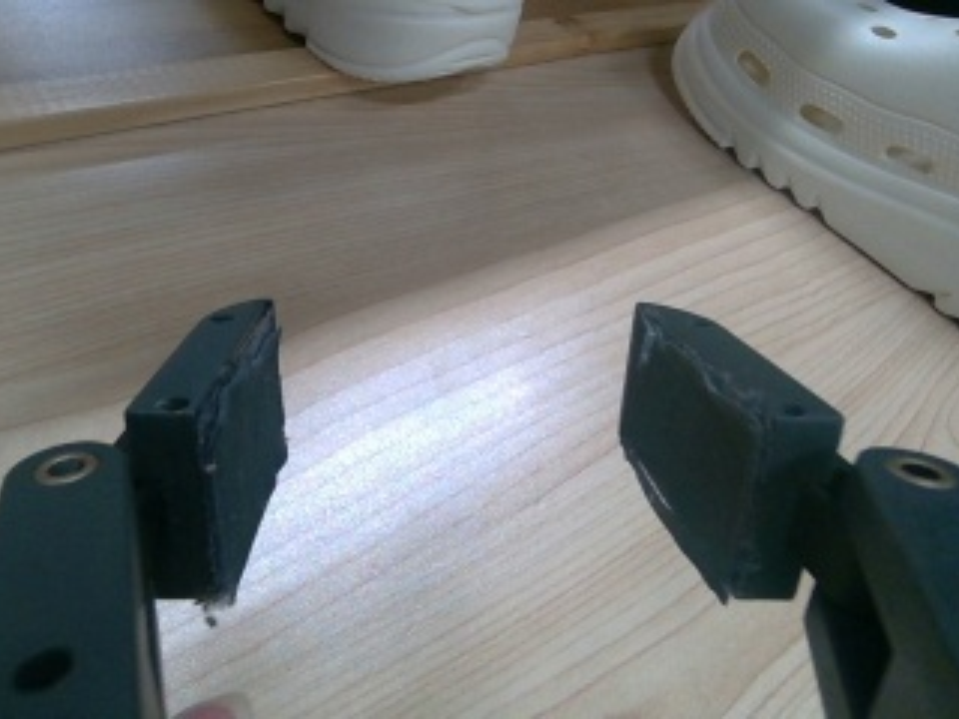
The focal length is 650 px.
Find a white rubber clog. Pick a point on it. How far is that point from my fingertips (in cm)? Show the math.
Where the fingertips would meet: pixel (471, 371), depth ≈ 11.2 cm
White rubber clog: pixel (388, 40), depth ≈ 23.3 cm
Forward = object depth − fingertip depth = 23.3 − 11.2 = 12.1 cm
Right of the fingertips ≈ -1.9 cm
Down from the fingertips ≈ -11.7 cm
Distance = √(forward² + right² + down²) = √(12.1² + (-1.9)² + (-11.7)²) = 16.9 cm
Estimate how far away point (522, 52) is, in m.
0.300
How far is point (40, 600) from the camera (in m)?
0.055
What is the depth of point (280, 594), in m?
0.148
